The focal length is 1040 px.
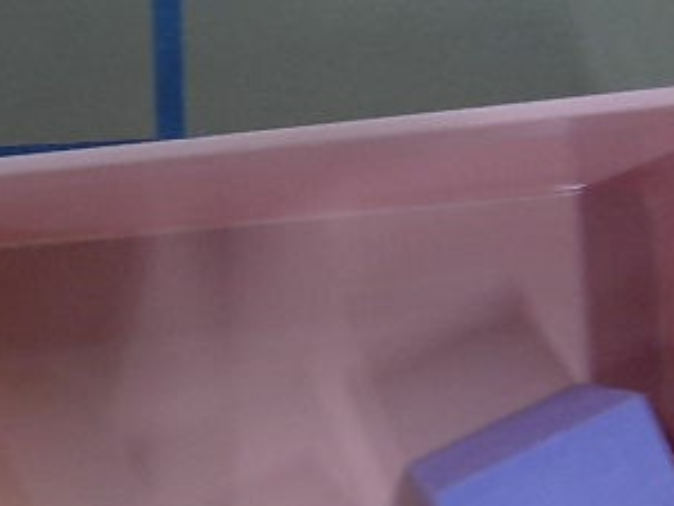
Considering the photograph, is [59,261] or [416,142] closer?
[416,142]

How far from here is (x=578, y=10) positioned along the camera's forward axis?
1.142 feet

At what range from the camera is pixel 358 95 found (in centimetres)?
34.7

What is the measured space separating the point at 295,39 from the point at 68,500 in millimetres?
171

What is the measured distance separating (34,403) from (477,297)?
0.150m

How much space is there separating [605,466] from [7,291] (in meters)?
0.197

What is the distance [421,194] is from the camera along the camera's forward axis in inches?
12.78

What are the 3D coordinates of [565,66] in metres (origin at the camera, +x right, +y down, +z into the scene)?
(0.073, -0.060, 0.347)

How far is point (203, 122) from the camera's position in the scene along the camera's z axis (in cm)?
34.8

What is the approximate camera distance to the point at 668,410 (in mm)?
334

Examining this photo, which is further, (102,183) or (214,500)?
(214,500)

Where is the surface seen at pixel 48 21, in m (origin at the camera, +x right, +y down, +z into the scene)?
(-0.099, -0.079, 0.351)

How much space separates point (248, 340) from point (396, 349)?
0.159 feet

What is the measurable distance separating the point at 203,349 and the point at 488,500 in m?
0.111

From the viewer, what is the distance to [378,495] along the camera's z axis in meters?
0.335

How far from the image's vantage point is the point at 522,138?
10.36 inches

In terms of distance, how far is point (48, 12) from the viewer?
351 mm

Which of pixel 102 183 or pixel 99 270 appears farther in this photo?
pixel 99 270

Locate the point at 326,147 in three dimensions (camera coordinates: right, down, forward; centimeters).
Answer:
(-0.3, -2.5, 24.7)

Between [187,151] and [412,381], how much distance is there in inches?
5.14

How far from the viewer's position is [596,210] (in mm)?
340
